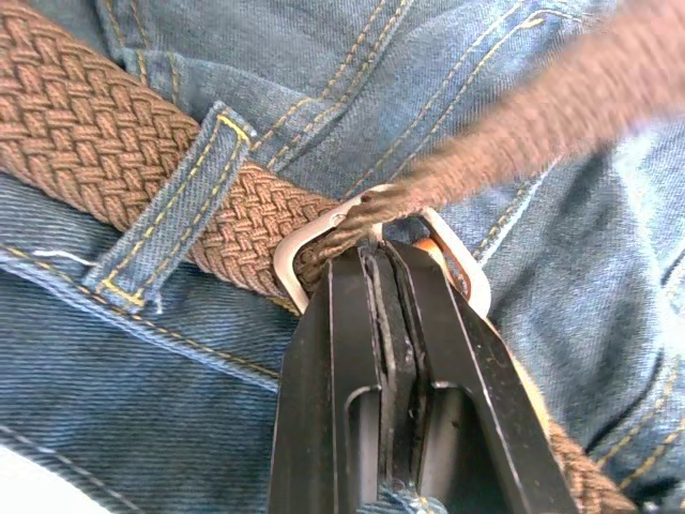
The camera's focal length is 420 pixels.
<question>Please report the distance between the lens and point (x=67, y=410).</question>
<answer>~8.6 cm.</answer>
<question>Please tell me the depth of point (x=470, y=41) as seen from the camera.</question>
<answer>~13.4 cm.</answer>
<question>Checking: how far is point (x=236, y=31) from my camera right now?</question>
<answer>~12.4 cm.</answer>
